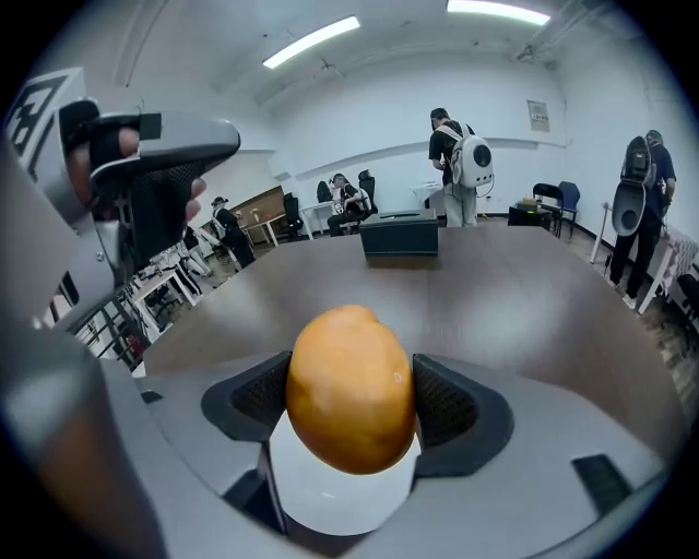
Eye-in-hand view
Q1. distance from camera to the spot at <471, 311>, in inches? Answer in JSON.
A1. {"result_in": 9.5}

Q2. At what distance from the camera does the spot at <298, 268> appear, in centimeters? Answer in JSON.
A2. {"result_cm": 57.1}

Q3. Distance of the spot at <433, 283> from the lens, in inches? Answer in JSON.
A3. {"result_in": 13.0}

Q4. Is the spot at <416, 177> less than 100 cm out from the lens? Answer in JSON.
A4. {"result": false}

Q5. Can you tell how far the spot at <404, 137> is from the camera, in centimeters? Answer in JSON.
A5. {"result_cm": 261.3}

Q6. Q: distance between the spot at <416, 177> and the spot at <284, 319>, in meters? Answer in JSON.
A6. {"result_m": 3.689}

